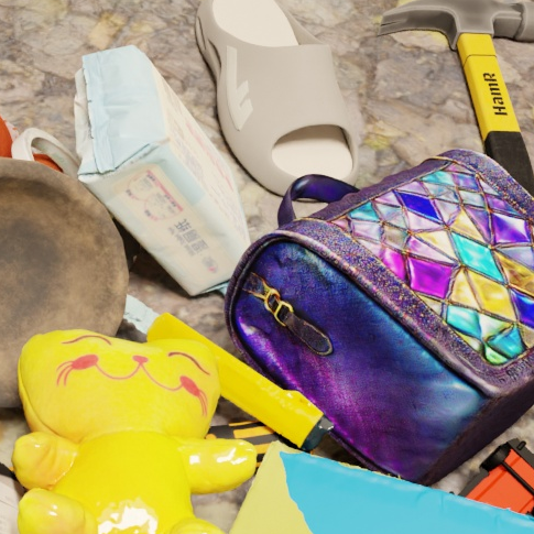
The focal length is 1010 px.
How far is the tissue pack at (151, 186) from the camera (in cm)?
73.6
